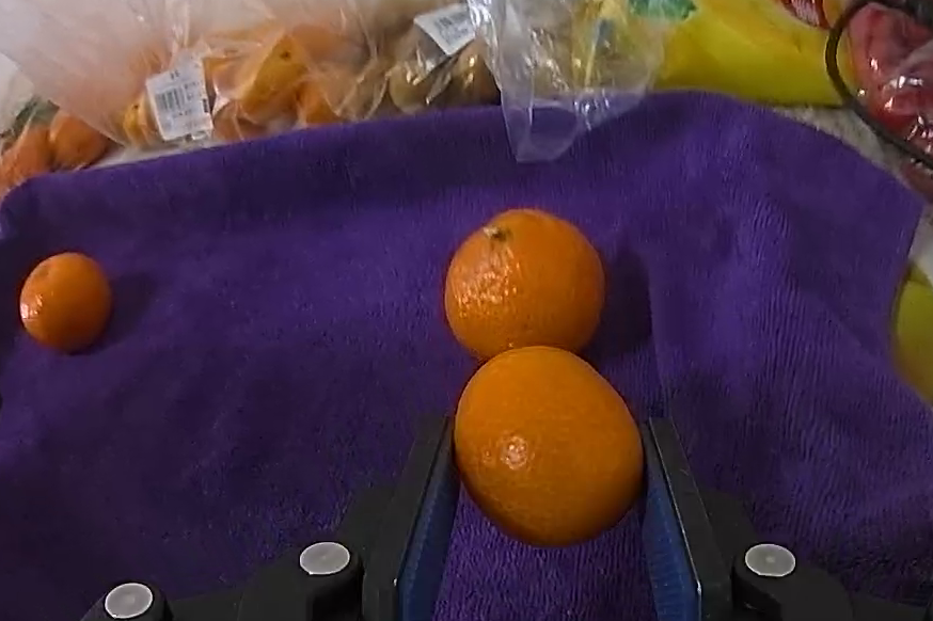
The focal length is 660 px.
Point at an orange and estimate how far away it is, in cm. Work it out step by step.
Pixel: (549, 445)
Edges: (472, 495), (619, 397)
Span in pixels = √((619 - 472)² + (495 - 397)²) = 177 px
Physical span ≈ 2.9 cm
Distance = focal length × physical span / span in pixels = 660 × 2.9 / 177 = 10.8 cm
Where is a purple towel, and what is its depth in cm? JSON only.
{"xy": [265, 372], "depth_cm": 19.4}
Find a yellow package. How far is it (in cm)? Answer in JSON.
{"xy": [668, 16], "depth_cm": 23.3}
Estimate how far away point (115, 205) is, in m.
0.245
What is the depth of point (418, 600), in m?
0.076
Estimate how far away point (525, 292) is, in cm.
16.0
